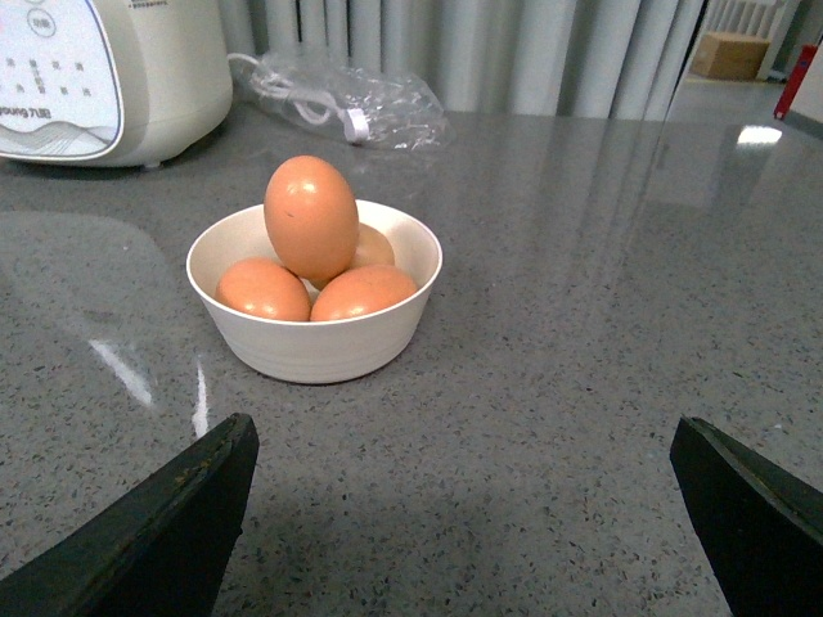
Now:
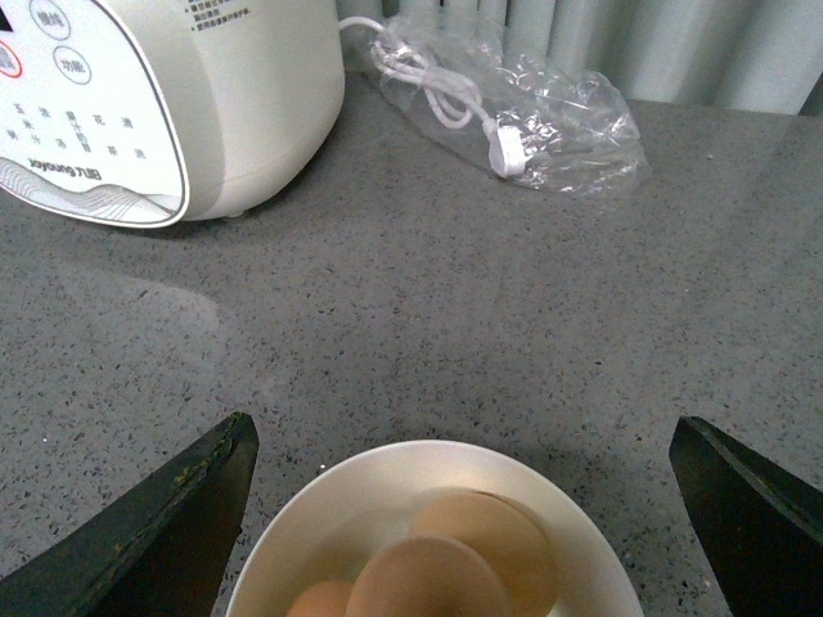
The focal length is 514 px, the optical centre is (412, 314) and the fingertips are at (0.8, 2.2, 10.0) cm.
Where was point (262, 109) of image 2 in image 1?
[176, 74]
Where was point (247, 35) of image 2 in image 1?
[165, 18]
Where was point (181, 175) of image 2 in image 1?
[119, 108]
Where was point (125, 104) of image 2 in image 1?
[79, 52]
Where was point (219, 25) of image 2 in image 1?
[147, 7]
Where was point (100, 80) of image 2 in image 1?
[62, 33]
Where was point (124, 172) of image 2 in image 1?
[71, 109]
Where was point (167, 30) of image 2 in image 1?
[113, 2]
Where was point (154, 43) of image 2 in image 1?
[105, 8]
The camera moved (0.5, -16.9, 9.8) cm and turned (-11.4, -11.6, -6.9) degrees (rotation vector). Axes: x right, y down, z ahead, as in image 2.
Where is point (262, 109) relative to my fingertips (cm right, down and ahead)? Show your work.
In image 1: (176, 74)
Lens distortion: small
Corrected for the turn = (176, 74) rotated by (11.4, 11.6, 6.9) degrees = (309, -66)
Parallax in y = -66 - 109 = -175 px
Pixels from centre = -66 - 314 = -380 px
Depth = (focal length × move down - pixels from centre × move ahead) / parallax = (514 × (-16.9) - (-380) × 9.8) / (-175) = (-8686.6 - (-3724)) / (-175) = -4962.6 / (-175) = 28.4 cm
Right of the camera = (x - centre x) × depth / focal length = (262 - 412) × 28.4 / 514 = -8.3 cm
Down from the camera = (y - centre y) × depth / focal length = (109 - 314) × 28.4 / 514 = -11.3 cm
From the fingertips = (right, down, depth) - fingertips = (-8.3, -11.3, 28.4) - (0.8, 2.2, 10.0) = (-9.1, -13.5, 18.4) cm
Between the fingers? no
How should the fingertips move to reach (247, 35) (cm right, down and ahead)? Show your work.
In image 1: (165, 18)
Lens distortion: small
Corrected for the turn = (165, 18) rotated by (11.4, 11.6, 6.9) degrees = (302, -134)
Parallax in y = -134 - 35 = -169 px
Pixels from centre = -134 - 314 = -448 px
Depth = (focal length × move down - pixels from centre × move ahead) / parallax = (514 × (-16.9) - (-448) × 9.8) / (-169) = (-8686.6 - (-4390.4)) / (-169) = -4296.2 / (-169) = 25.4 cm
Right of the camera ≈ -8.3 cm
Down from the camera ≈ -14.0 cm
From the fingertips = (right, down, depth) - fingertips = (-8.3, -14.0, 25.4) - (0.8, 2.2, 10.0) = (-9.1, -16.2, 15.4) cm
Between the fingers? no
